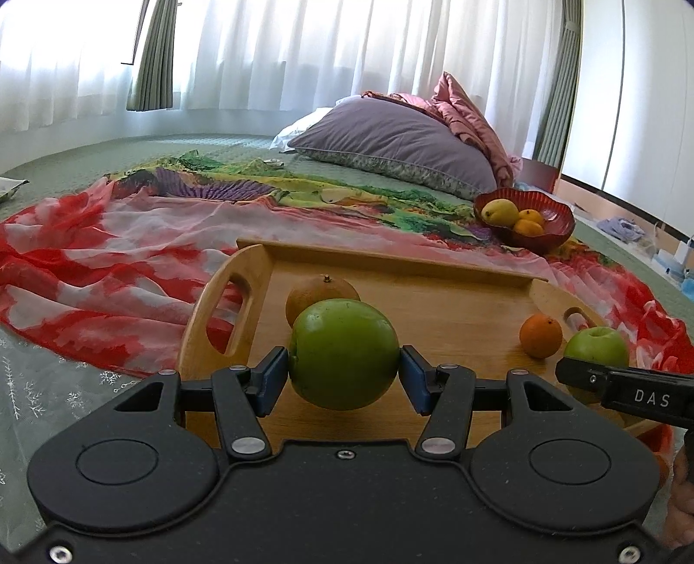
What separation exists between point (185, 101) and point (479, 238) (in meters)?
1.62

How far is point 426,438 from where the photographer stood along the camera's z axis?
6.3cm

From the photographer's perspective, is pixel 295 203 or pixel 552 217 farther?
pixel 552 217

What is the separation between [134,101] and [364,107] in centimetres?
112.8

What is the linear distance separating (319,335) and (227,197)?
420mm

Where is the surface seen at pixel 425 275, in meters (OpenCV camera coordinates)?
(0.085, 0.002, 0.339)

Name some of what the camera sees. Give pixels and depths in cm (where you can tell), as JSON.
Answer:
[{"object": "wooden tray", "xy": [433, 313], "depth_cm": 28.2}, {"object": "small orange", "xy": [541, 335], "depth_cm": 23.0}, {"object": "brownish orange", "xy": [321, 293]}, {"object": "purple pillow", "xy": [390, 139], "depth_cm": 90.5}, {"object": "green apple", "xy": [343, 354], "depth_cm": 13.1}, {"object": "red bowl", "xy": [550, 217], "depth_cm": 56.8}]

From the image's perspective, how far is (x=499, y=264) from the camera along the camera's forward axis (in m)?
0.42

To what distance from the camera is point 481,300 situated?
316mm

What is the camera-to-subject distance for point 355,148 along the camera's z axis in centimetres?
92.6

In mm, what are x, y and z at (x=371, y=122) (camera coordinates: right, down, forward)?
(82, -474, 935)

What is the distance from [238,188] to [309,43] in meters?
1.26

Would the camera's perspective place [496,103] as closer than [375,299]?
No

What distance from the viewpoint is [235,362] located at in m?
0.19

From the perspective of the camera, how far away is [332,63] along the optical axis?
4.452 feet

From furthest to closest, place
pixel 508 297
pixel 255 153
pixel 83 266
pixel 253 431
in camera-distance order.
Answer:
pixel 255 153 → pixel 508 297 → pixel 83 266 → pixel 253 431

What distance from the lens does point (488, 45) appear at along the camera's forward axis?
1.29 metres

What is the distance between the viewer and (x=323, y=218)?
1.519 ft
